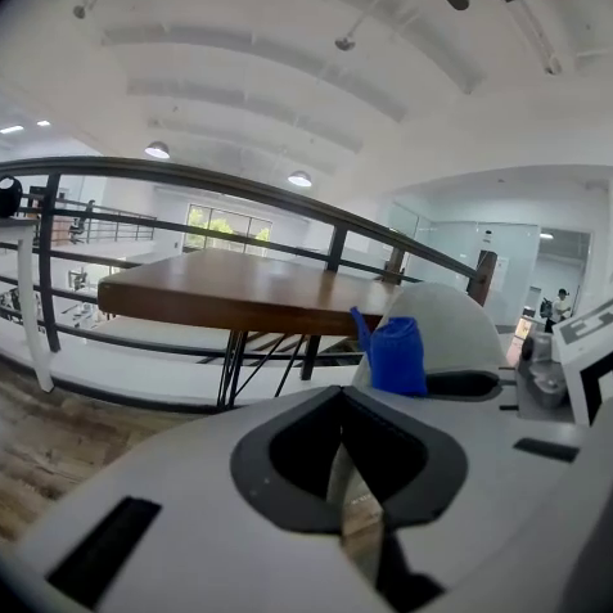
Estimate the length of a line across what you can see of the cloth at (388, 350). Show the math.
Actual size ~ 4.4 cm
Edge pixels: (366, 357), (422, 341)
Size in the image = sqrt((422 - 366)**2 + (357 - 341)**2) = 58 px
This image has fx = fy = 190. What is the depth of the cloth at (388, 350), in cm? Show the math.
Depth = focal length * actual size / size in the image = 190 * 4.4 / 58 = 14.4 cm
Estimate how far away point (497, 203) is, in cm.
292.0
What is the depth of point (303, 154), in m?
4.450
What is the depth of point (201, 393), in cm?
72.2
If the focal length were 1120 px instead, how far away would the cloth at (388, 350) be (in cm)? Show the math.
Depth = focal length * actual size / size in the image = 1120 * 4.4 / 58 = 85.0 cm
